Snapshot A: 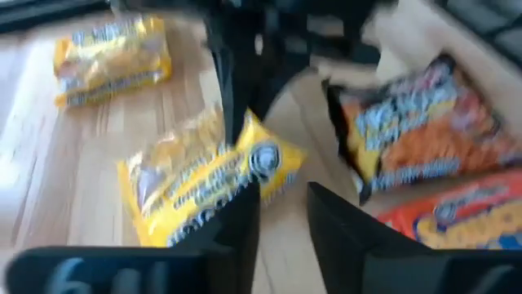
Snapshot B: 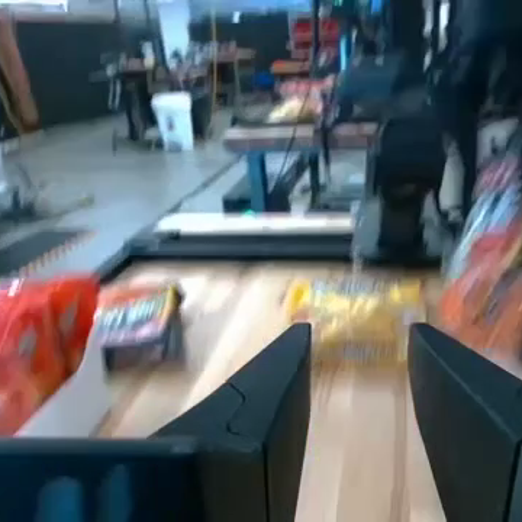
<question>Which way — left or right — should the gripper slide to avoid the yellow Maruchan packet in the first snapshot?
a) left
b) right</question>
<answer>b</answer>
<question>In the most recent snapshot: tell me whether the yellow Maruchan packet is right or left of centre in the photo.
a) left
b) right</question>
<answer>b</answer>
